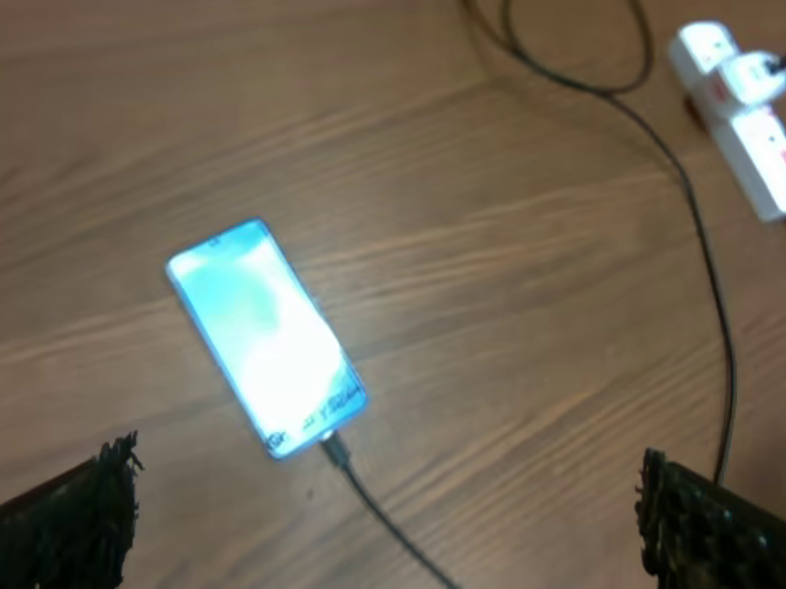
Input: Is the phone near x=269, y=337 right of the gripper or left of it?
Output: Left.
Input: what's the forward distance to the phone near x=269, y=337 from the fingertips along the tool axis
I need it in centimetres. A rough figure will do. Say it as you would aloud.
Output: Twenty-four centimetres.
